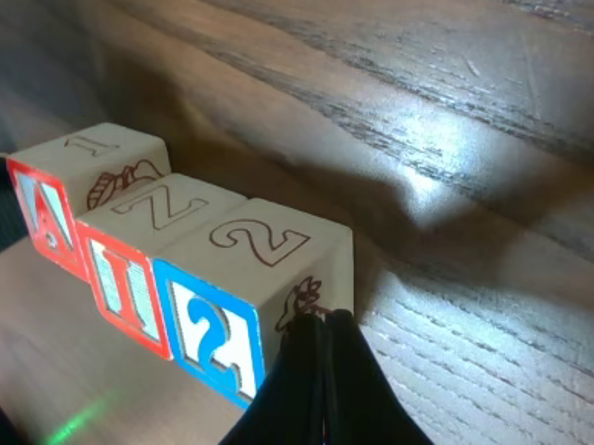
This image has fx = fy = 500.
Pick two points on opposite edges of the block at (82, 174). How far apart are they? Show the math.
Real span ≈ 3.8 cm
Edge pixels: (32, 238), (119, 128)
Span in the image = √((119 - 32)² + (238 - 128)²) = 140 px
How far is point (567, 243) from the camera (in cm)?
7.6
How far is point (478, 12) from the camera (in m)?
0.071
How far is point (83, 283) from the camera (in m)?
0.204
